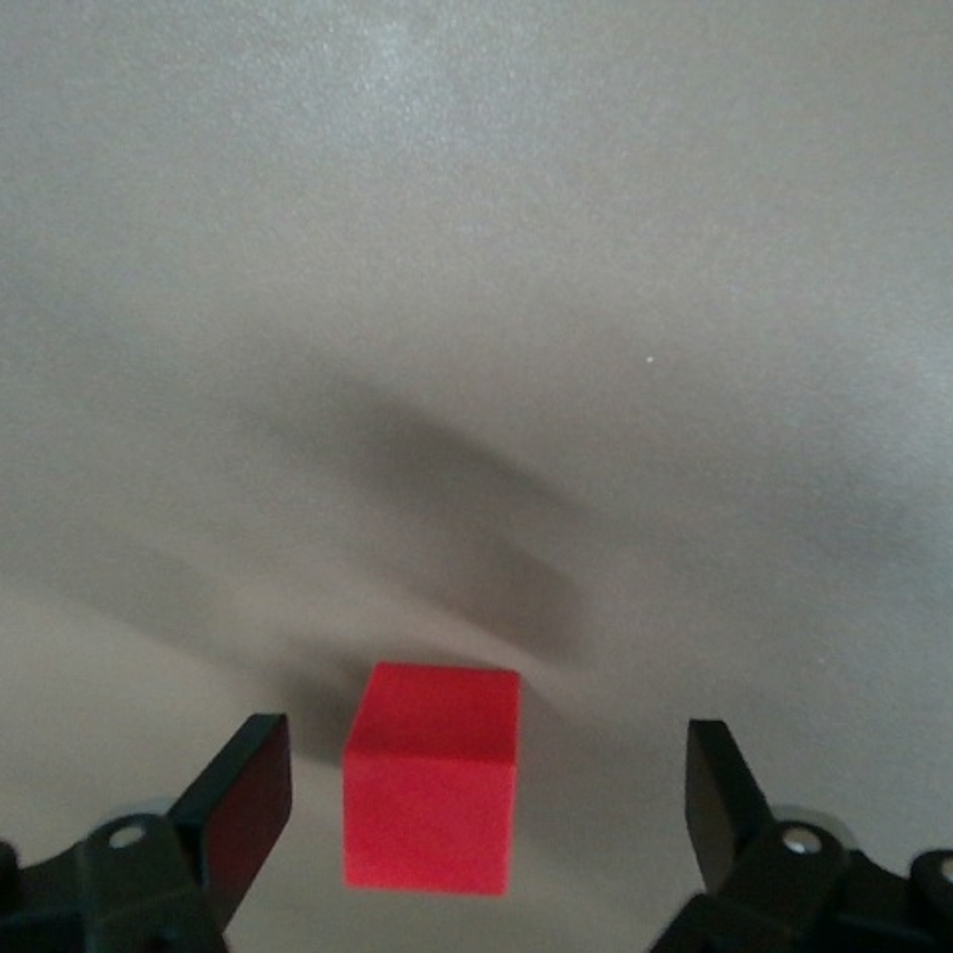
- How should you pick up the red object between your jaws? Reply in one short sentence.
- Center it between the jaws and close them gently on two opposite sides.
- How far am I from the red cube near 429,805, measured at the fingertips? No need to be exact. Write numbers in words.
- two centimetres
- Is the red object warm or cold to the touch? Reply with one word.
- Unknown
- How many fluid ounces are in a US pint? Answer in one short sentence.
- There are 16 US fluid ounces in a US pint.
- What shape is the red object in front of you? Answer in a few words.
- A cube-like block
